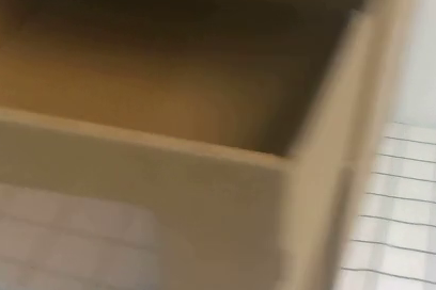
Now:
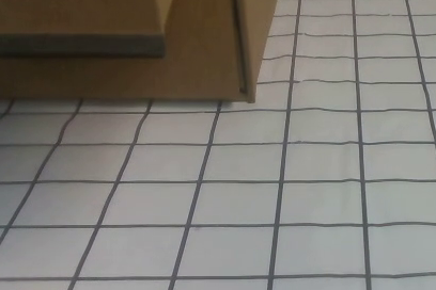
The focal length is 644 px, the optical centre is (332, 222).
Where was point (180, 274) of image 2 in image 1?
out of view
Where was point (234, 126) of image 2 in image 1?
out of view
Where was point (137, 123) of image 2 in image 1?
out of view
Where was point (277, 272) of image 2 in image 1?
out of view
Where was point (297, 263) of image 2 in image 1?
out of view
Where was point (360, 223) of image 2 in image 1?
out of view
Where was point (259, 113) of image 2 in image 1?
out of view
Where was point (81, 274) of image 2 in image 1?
out of view
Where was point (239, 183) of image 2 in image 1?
out of view
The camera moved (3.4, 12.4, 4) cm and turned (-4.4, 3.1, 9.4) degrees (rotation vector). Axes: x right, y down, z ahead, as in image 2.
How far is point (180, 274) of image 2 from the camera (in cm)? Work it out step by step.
In image 1: out of view, so can't triangulate
Estimated depth ~ 31.9 cm
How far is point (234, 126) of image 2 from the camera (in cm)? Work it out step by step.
In image 1: out of view, so can't triangulate
Estimated depth ~ 42.2 cm
